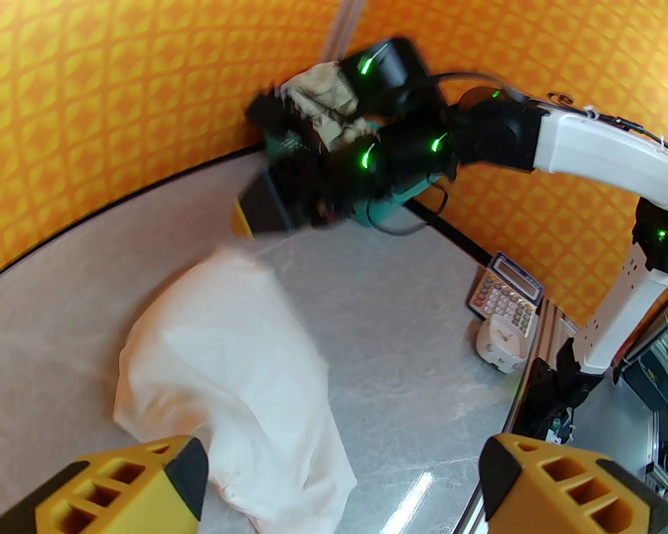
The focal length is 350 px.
The range from the camera to the small clock near (501, 344) is 485 mm.
Between the surface at (450, 379) and the calculator near (503, 298), the lens is nearest to the surface at (450, 379).
From the calculator near (503, 298) to the small clock near (501, 344) it is 141 mm.
The camera sees the surface at (586, 77) at a depth of 419 mm.
Going straight from the surface at (586, 77) to the surface at (265, 104) covers 589 mm.
Measured in 3D, the distance from the surface at (579, 239) to the surface at (514, 465) is 698 mm.
The distance between the lens and the surface at (585, 228) is 559 mm.
